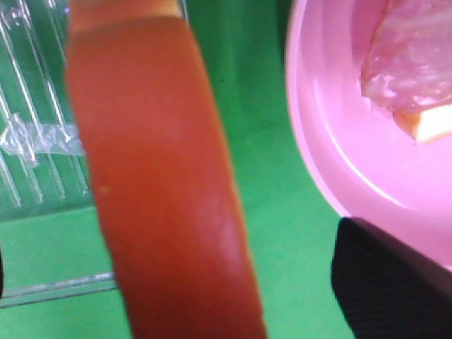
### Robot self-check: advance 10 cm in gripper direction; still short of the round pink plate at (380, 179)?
No

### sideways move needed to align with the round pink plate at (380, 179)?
9.7 cm right

